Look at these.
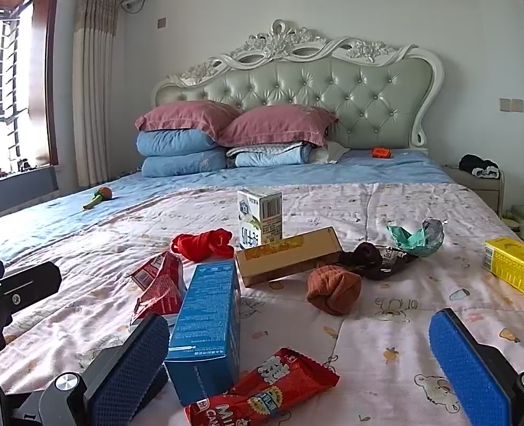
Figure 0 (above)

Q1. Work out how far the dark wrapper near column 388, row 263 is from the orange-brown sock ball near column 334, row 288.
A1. around 0.11 m

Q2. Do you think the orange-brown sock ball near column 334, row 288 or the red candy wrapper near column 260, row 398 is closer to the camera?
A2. the red candy wrapper

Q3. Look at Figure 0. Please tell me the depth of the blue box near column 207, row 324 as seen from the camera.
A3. around 0.24 m

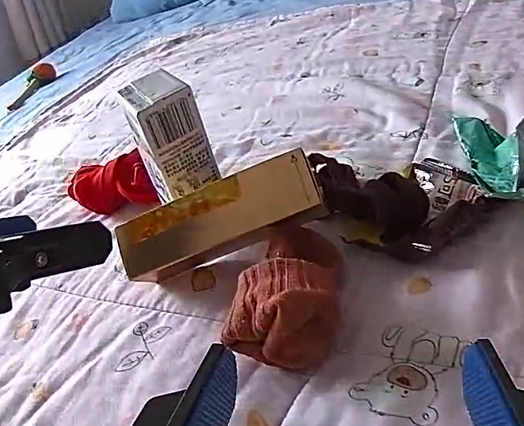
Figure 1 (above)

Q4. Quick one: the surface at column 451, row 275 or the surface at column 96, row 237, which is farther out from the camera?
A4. the surface at column 451, row 275

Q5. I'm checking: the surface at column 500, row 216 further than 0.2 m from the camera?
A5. yep

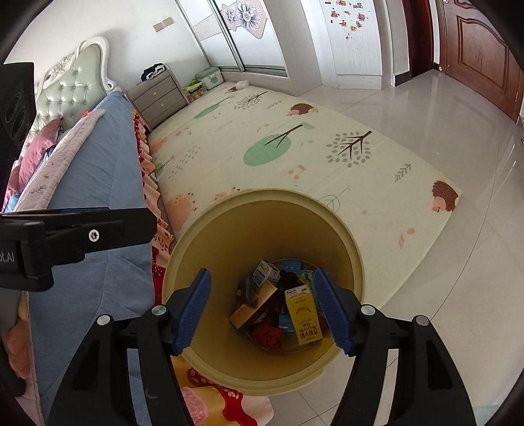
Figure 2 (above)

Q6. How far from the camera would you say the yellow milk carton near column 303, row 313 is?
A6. around 0.34 m

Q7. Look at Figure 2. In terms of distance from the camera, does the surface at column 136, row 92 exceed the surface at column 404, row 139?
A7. yep

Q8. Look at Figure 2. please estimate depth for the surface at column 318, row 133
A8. around 0.75 m

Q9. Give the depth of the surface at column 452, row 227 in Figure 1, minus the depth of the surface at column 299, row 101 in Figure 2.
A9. -0.68 m

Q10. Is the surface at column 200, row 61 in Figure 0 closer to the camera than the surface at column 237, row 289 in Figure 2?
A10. nope

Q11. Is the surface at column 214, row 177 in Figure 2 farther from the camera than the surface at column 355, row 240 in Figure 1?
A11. yep

